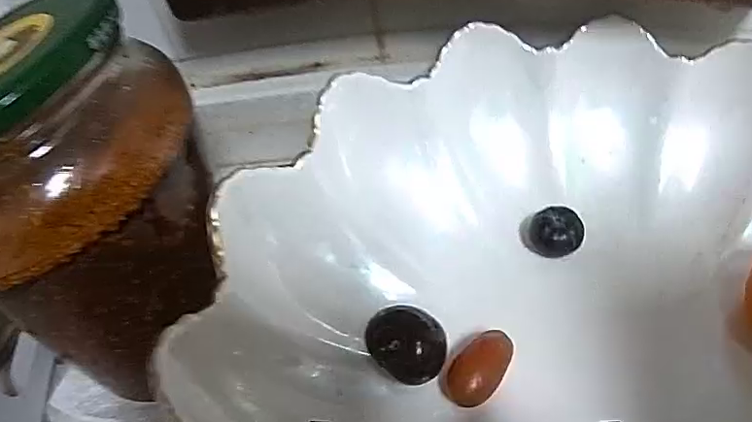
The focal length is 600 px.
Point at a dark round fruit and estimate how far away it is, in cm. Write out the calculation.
Location: (408, 344)
Edges: (370, 319), (442, 367)
Size in pixels = √((442 − 370)² + (367 − 319)²) = 87 px
True size ≈ 2.9 cm
Distance from the camera = focal length × true size ÷ size in pixels = 600 × 2.9 ÷ 87 = 20.0 cm
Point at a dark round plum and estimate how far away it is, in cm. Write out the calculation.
Location: (554, 231)
Edges: (525, 242), (582, 223)
Size in pixels = √((582 − 525)² + (242 − 223)²) = 60 px
True size ≈ 2.4 cm
Distance from the camera = focal length × true size ÷ size in pixels = 600 × 2.4 ÷ 60 = 24.0 cm
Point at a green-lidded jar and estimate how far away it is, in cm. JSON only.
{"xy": [51, 134], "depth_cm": 13.1}
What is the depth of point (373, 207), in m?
0.224
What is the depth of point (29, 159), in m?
0.129
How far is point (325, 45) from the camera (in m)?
0.265
